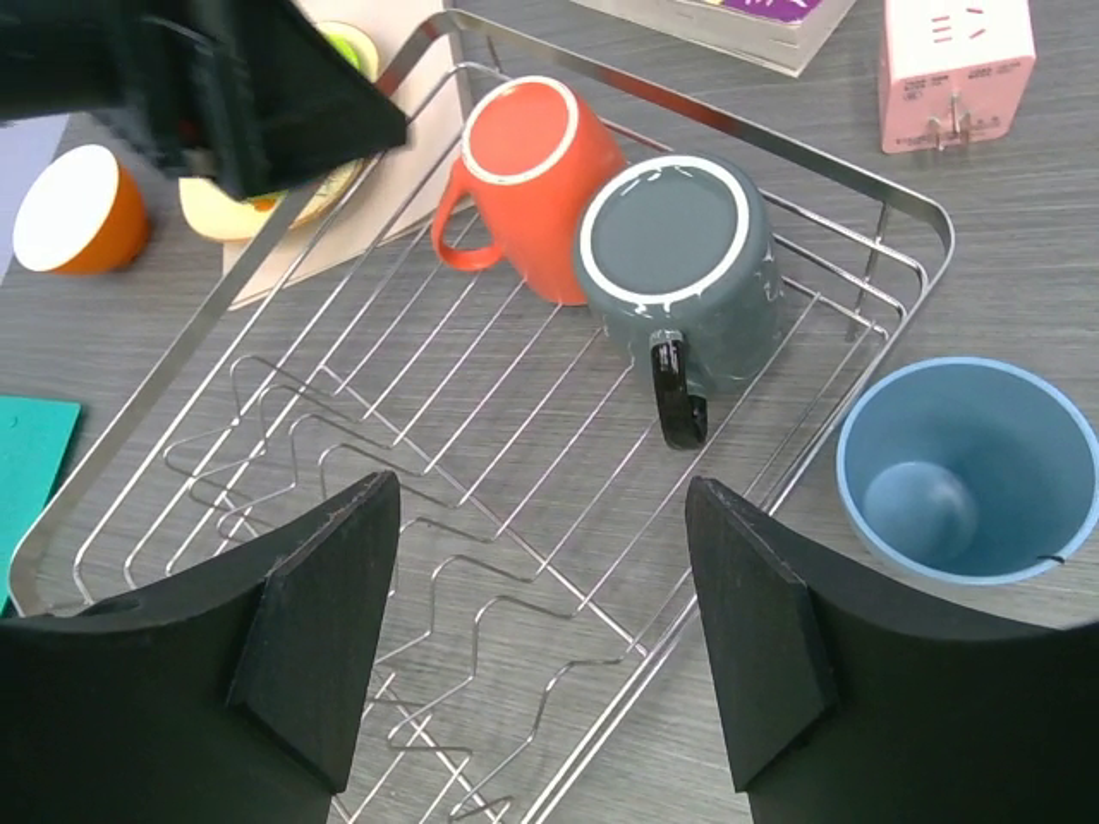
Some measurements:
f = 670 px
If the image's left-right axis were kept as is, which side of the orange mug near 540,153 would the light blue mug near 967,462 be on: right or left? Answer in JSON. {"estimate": "right"}
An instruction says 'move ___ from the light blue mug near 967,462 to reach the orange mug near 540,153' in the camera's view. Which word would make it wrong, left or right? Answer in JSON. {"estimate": "right"}
